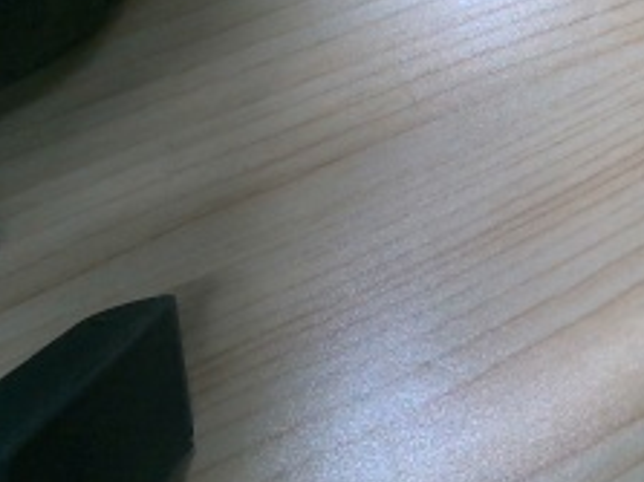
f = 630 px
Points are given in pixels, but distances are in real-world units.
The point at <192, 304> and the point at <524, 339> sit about 5.7 centimetres from each other.
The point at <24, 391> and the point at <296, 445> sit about 4.2 centimetres from each other.
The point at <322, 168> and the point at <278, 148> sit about 1.0 centimetres from each other.
